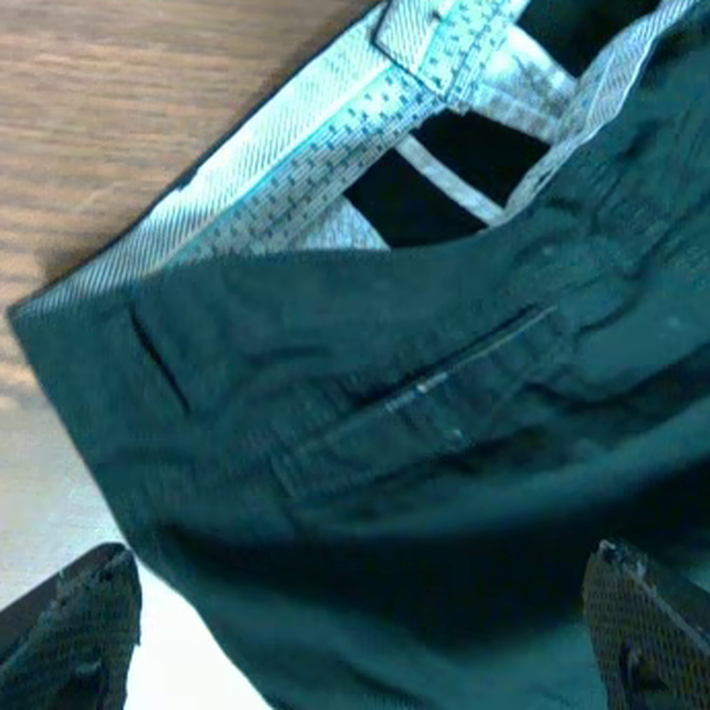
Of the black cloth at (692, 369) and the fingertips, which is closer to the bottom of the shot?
The fingertips.

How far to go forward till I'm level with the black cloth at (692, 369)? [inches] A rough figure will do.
About 7 inches.

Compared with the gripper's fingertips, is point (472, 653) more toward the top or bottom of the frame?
Bottom.

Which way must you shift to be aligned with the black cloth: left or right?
Right.

